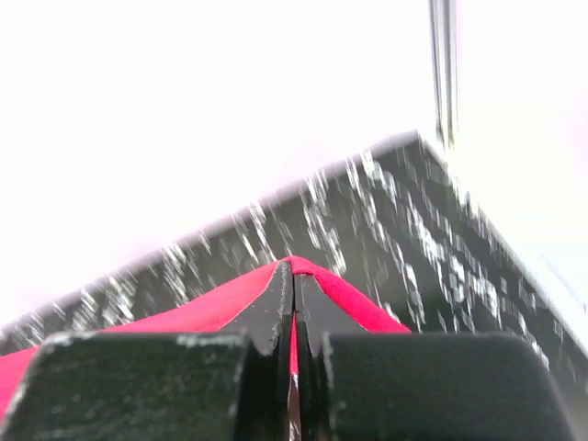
<question>Looking at this photo, what's the depth of the surface at (204, 166)?
[A] 18 inches
[B] 26 inches</question>
<answer>[B] 26 inches</answer>
<question>How far is the surface at (333, 198) located from the surface at (204, 166)?
[A] 10 inches
[B] 5 inches
[C] 41 inches
[D] 20 inches</question>
<answer>[A] 10 inches</answer>
<question>Would you say the surface at (571, 187) or the surface at (333, 198) is farther from the camera?
[A] the surface at (333, 198)
[B] the surface at (571, 187)</question>
<answer>[A] the surface at (333, 198)</answer>
<question>Tell me which of the surface at (436, 230) and the surface at (73, 72) sits nearer to the lens.
[A] the surface at (73, 72)
[B] the surface at (436, 230)</question>
<answer>[A] the surface at (73, 72)</answer>
<question>which one is more distant the surface at (6, 345) or the surface at (107, 37)
[A] the surface at (107, 37)
[B] the surface at (6, 345)</question>
<answer>[B] the surface at (6, 345)</answer>
<question>dist the surface at (6, 345) to the surface at (436, 230)?
[A] 40 inches
[B] 161 inches
[C] 81 inches</question>
<answer>[A] 40 inches</answer>
